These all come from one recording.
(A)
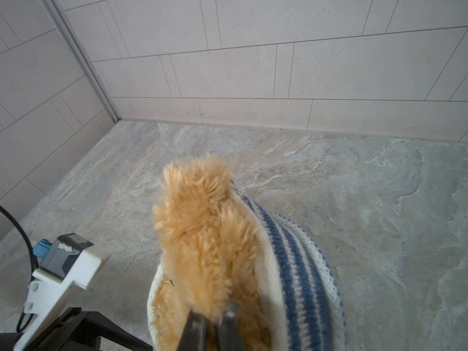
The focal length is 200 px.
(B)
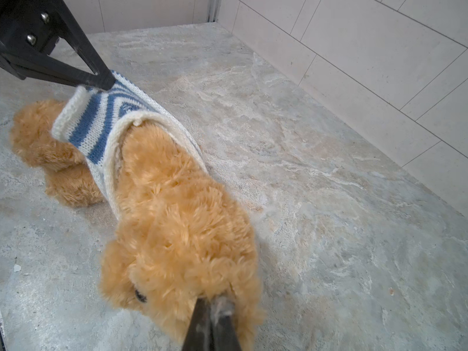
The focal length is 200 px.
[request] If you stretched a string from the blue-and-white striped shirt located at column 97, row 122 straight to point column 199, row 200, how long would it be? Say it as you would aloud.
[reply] five inches
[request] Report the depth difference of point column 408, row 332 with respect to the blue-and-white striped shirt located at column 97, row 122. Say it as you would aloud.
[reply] five inches
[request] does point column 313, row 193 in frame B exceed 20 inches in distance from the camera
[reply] nope
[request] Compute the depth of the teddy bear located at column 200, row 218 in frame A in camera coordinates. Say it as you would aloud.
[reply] four inches
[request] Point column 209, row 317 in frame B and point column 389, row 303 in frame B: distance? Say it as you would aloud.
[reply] fourteen inches
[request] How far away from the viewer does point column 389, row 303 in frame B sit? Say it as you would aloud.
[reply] twelve inches
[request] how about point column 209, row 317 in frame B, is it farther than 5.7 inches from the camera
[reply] nope
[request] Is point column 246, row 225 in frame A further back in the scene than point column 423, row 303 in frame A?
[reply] nope
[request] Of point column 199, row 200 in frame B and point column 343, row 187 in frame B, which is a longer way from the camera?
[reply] point column 343, row 187 in frame B
